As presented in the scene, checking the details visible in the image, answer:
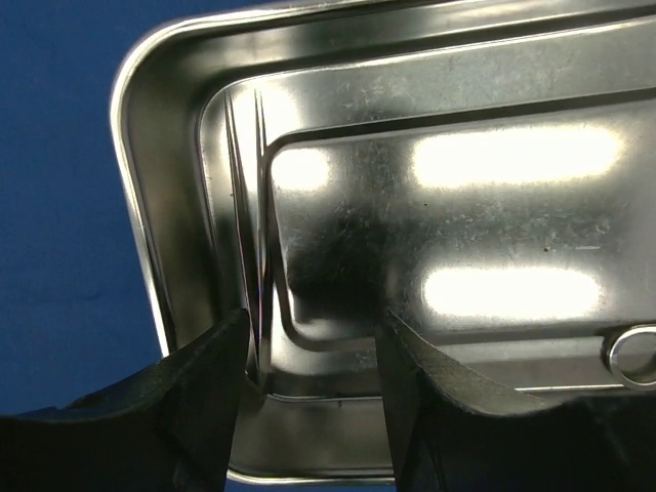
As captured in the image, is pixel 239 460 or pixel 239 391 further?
pixel 239 460

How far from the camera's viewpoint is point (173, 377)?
0.281ft

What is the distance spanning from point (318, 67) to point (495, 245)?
99mm

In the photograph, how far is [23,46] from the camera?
0.534 ft

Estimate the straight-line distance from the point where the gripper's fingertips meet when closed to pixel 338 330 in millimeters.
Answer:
34

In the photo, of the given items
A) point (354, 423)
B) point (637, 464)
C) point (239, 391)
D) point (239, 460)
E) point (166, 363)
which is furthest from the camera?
point (354, 423)

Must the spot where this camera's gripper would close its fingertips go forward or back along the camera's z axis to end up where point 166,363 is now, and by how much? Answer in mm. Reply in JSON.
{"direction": "back", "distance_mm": 53}

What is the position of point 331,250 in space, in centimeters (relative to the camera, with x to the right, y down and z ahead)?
(-0.1, 0.1, 17.0)

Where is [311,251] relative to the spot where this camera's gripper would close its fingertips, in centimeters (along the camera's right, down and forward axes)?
(-0.2, -2.3, 2.2)

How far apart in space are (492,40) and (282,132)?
85 millimetres

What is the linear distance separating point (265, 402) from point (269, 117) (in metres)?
0.13

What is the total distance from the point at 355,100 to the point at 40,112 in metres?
0.13

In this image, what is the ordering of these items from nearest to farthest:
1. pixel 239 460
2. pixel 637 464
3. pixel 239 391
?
pixel 637 464
pixel 239 391
pixel 239 460

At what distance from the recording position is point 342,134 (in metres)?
0.16

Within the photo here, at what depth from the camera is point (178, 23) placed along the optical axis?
0.377 feet

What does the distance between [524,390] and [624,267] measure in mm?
65

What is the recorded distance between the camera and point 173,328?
0.470ft

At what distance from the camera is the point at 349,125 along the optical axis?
0.16 m

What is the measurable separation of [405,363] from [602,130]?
0.12 meters

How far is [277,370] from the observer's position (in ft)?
0.61

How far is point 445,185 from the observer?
0.16 m

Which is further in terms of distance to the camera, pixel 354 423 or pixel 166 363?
pixel 354 423

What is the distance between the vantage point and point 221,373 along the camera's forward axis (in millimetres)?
108

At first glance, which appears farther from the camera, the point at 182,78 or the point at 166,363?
the point at 182,78

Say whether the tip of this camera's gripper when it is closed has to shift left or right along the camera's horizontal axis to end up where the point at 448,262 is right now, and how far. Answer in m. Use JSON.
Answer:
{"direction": "right", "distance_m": 0.055}

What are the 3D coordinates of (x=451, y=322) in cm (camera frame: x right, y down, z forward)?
(5.0, 3.1, 17.1)

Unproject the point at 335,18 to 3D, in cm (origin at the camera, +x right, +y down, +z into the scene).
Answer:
(0.0, -6.9, 11.9)
